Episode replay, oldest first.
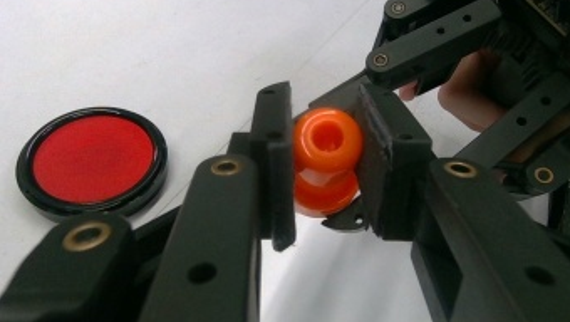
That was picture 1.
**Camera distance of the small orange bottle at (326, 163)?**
Its depth is about 9.9cm.

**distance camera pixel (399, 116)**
I'd say 9.1cm.

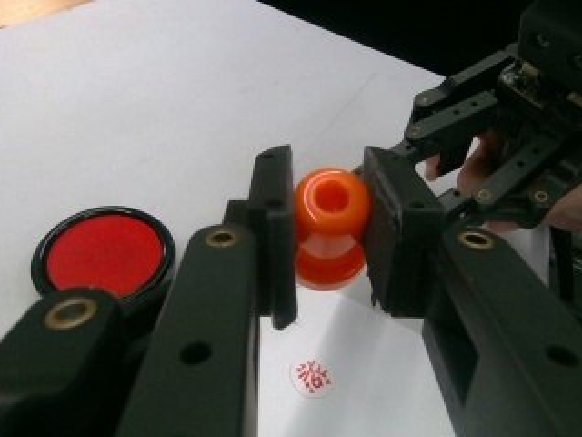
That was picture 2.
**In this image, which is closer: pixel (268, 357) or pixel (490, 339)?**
Going with pixel (490, 339).

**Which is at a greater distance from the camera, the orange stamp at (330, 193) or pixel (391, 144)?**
pixel (391, 144)

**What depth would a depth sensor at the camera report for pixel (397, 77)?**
43.9cm.

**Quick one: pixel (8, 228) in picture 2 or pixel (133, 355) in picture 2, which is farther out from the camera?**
Pixel (8, 228) in picture 2 is the farther one.

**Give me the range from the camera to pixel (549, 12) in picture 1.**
11.1cm or so.

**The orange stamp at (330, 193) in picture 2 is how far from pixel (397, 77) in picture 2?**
approx 38.6cm

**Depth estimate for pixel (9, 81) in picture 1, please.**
The camera is 22.3cm from pixel (9, 81) in picture 1.

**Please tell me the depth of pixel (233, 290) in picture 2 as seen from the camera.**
Roughly 6.3cm.

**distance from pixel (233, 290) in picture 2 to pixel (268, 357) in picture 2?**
roughly 14.9cm

